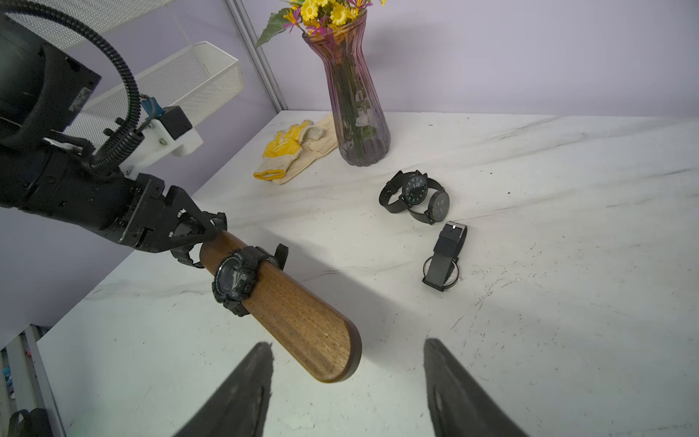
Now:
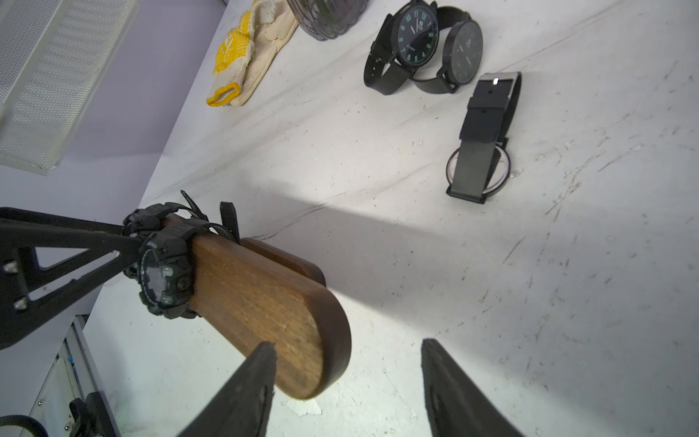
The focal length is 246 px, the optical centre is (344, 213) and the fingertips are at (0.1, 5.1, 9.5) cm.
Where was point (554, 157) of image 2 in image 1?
[481, 275]
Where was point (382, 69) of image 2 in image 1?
[390, 197]
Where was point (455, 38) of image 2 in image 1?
[436, 198]
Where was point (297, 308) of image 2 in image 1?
[339, 325]
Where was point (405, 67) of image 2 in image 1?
[406, 203]
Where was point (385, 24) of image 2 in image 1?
[397, 175]
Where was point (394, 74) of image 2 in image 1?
[399, 203]
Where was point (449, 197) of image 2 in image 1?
[423, 284]
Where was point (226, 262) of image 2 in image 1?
[290, 286]
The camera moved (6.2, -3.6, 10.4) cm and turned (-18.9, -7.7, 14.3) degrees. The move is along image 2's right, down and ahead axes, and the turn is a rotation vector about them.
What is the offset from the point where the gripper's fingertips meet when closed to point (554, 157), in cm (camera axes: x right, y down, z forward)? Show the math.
In image 1: (481, 275)
Lens distortion: small
Without the rotation = (481, 275) rotated by (18.9, 7.7, -14.3) degrees = (529, 152)
Disparity in x = 529 − 554 = -25 px
Pixels from centre = 529 − 344 = 185 px
Depth = (focal length × move right − pixels from centre × move ahead) ÷ disparity = (246 × 6.2 − 185 × 10.4) ÷ (-25) = (1525.2 − 1924) ÷ (-25) = -398.8 ÷ (-25) = 16.0 cm
Right of the camera ≈ 13.6 cm
Down from the camera ≈ -3.4 cm
Offset = (right, down, depth) − fingertips = (13.6, -3.4, 16.0) − (0.1, 5.1, 9.5) = (13.5, -8.5, 6.5) cm
Between the fingers? no
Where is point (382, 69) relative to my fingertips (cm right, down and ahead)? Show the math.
In image 1: (390, 197)
Lens distortion: small
Without the rotation = (390, 197) rotated by (18.9, 7.7, -14.3) degrees = (414, 92)
Disparity in x = 414 − 382 = 32 px
Pixels from centre = 414 − 344 = 70 px
Depth = (focal length × move right − pixels from centre × move ahead) ÷ disparity = (246 × 6.2 − 70 × 10.4) ÷ 32 = (1525.2 − 728) ÷ 32 = 797.2 ÷ 32 = 24.9 cm
Right of the camera ≈ 3.8 cm
Down from the camera ≈ -13.6 cm
Offset = (right, down, depth) − fingertips = (3.8, -13.6, 24.9) − (0.1, 5.1, 9.5) = (3.7, -18.7, 15.4) cm
Between the fingers? no
